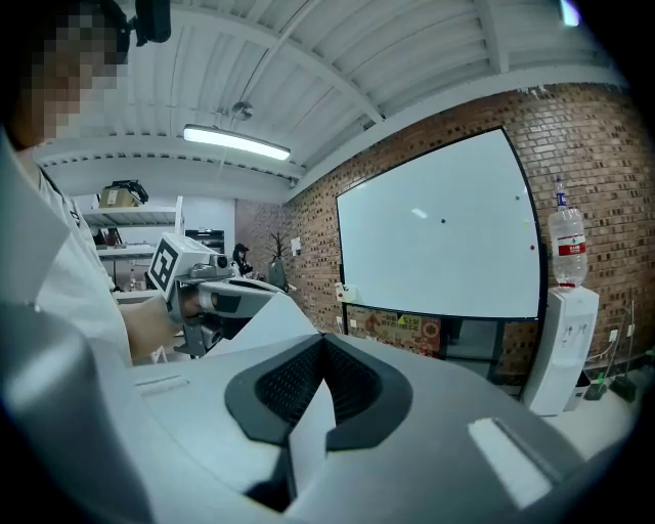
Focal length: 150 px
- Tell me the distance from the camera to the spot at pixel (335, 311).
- 196.8 cm.
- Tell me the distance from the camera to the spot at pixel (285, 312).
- 17.4 cm.
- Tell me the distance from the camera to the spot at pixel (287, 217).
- 282.3 cm.
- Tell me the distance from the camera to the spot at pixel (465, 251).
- 54.4 cm.
